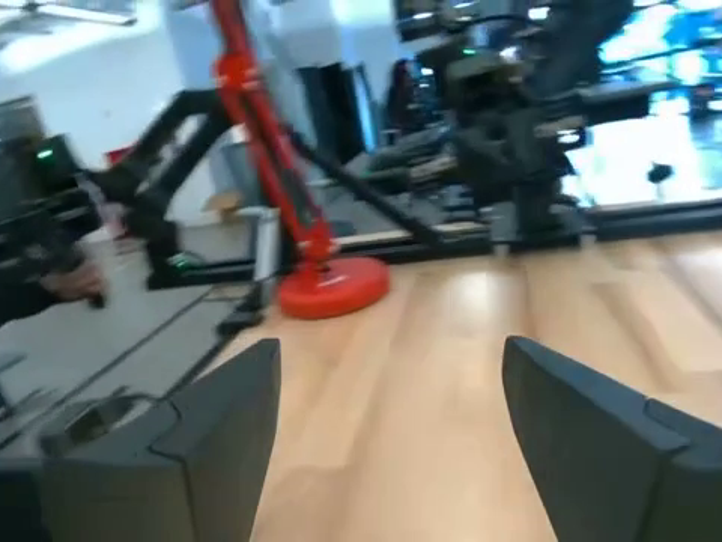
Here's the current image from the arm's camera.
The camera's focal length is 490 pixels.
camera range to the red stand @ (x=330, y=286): 600 millimetres
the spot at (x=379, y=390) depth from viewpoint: 409 millimetres
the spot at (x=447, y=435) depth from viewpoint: 340 millimetres
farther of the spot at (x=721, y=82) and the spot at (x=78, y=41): the spot at (x=78, y=41)
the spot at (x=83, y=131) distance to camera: 5310 millimetres
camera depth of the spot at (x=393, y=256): 710 millimetres
